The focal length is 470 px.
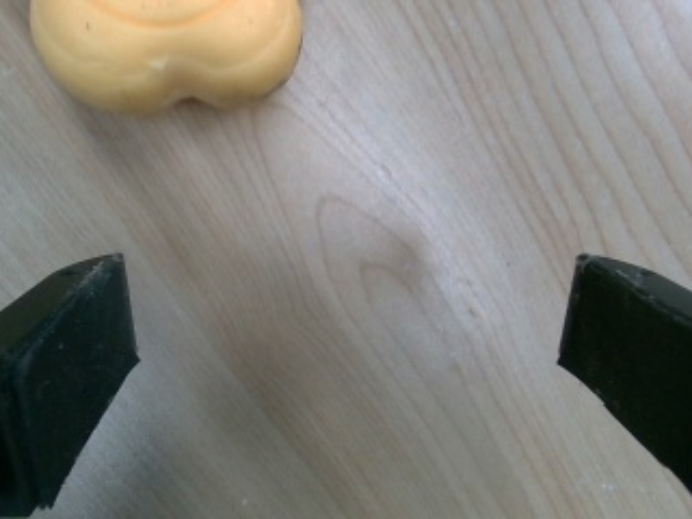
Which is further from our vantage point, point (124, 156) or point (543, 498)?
point (543, 498)

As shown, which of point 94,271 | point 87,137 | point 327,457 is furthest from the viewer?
point 327,457

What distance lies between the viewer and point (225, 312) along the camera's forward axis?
0.403ft

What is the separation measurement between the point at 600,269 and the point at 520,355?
66 mm

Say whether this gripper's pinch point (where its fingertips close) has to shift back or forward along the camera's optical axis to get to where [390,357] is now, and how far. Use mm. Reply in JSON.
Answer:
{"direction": "forward", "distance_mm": 20}

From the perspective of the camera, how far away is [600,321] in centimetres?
8.1

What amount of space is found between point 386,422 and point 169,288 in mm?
71

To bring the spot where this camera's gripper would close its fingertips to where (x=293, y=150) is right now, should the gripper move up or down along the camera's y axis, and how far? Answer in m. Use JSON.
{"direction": "up", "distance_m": 0.035}

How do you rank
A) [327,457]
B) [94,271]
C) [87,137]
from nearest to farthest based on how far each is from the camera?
[94,271], [87,137], [327,457]

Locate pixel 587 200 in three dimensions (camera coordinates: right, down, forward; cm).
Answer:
(7.0, -1.7, 14.0)

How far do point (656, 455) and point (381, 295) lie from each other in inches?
2.80

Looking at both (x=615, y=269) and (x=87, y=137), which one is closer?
(x=615, y=269)

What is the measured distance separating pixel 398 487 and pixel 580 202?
0.098m

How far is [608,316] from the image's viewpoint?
80mm

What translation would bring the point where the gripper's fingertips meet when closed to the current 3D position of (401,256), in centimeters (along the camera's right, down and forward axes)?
(1.2, -0.7, 1.8)

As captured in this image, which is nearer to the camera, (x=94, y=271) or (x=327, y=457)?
(x=94, y=271)

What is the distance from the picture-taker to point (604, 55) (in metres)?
0.137

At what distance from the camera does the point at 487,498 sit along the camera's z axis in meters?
0.143

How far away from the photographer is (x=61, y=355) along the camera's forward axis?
6.4 centimetres

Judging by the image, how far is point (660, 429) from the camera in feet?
0.238

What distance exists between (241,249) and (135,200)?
29 mm

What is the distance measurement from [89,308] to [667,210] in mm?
156

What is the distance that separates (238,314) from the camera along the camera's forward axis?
4.86 inches

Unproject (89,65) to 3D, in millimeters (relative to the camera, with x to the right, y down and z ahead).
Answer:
(-47, -36, 84)

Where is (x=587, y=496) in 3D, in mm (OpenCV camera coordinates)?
(75, 74, 149)

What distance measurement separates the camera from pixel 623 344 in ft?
0.252

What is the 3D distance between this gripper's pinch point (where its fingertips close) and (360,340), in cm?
2.4
